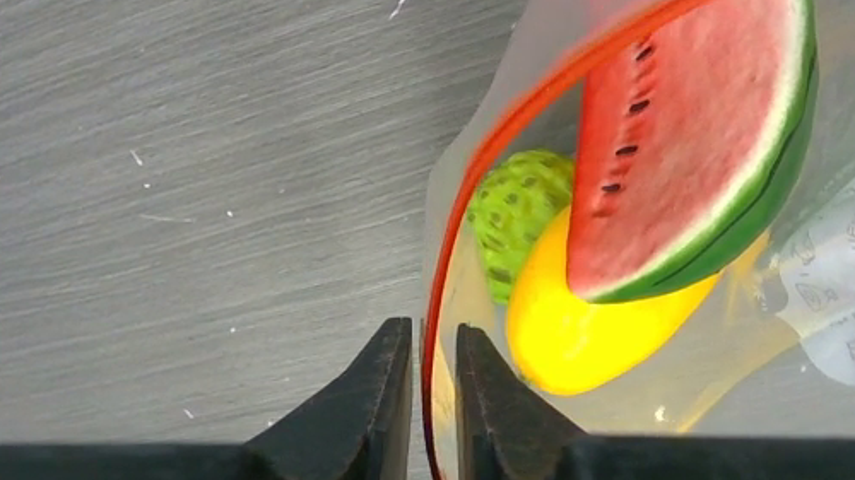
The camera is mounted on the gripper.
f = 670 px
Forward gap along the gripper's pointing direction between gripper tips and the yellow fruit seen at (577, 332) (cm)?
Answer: 5.2 centimeters.
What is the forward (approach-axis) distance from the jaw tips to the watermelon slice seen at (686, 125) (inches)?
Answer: 3.0 inches.
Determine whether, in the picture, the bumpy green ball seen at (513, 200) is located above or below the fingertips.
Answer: Above.
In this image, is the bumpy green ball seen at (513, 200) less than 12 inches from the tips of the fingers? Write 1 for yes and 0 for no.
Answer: 1
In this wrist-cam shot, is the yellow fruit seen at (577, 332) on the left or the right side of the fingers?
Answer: Right.
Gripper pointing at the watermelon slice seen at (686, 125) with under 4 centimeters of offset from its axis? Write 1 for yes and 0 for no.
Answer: 0
